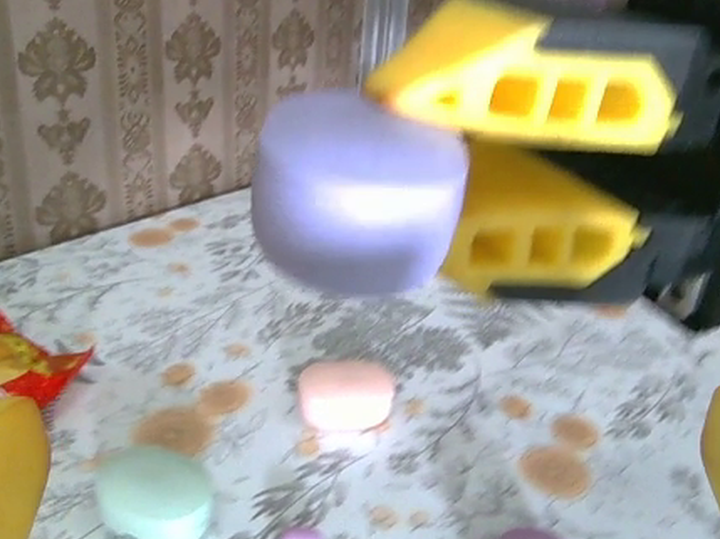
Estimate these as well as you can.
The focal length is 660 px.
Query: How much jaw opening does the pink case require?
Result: about 2.2 in
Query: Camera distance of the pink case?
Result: about 15.2 in
